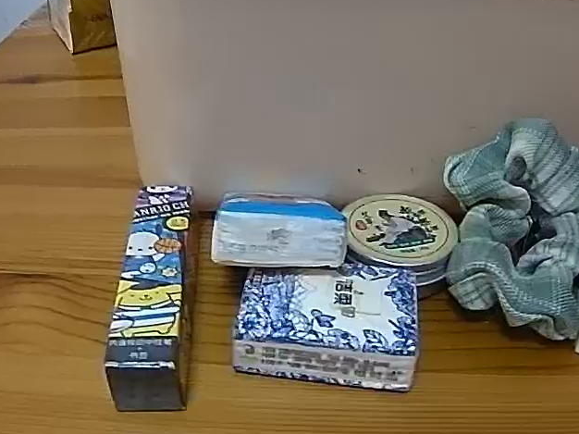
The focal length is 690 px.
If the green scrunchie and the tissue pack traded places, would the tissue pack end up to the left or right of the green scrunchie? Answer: right
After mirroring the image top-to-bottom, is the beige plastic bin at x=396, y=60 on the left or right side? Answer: right
